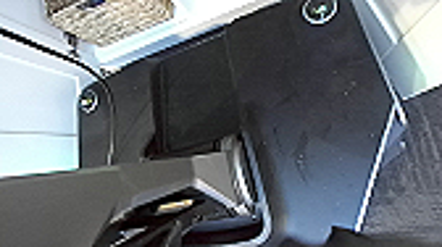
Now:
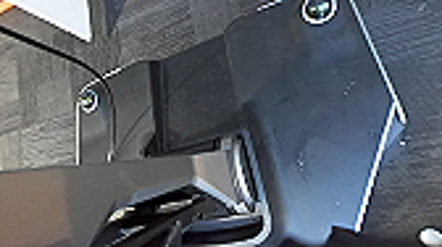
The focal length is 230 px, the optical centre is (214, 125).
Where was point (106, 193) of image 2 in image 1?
[104, 196]
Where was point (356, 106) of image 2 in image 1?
[356, 107]
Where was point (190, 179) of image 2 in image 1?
[191, 182]
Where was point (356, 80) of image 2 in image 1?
[356, 80]
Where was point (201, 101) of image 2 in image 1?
[201, 101]
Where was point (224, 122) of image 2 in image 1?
[224, 122]
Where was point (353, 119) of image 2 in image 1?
[354, 120]
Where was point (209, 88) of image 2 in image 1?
[209, 88]
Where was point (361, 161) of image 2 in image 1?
[361, 163]
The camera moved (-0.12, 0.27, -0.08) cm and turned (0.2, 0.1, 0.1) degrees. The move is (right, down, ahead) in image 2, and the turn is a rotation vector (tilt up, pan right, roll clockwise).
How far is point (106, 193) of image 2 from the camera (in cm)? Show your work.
Match in image 1: (104, 196)
Lens distortion: small
Without the rotation = (104, 196) rotated by (-0.2, -0.1, -0.1) degrees = (104, 197)
Disparity in y = 197 − 193 = 4 px, too small to triangulate
Depth ≈ 13.5 cm
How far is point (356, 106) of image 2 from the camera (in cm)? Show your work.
Match in image 1: (356, 107)
Lens distortion: small
Without the rotation = (356, 107) rotated by (-0.2, -0.1, -0.1) degrees = (355, 108)
Disparity in y = 108 − 106 = 2 px, too small to triangulate
Depth ≈ 35.9 cm
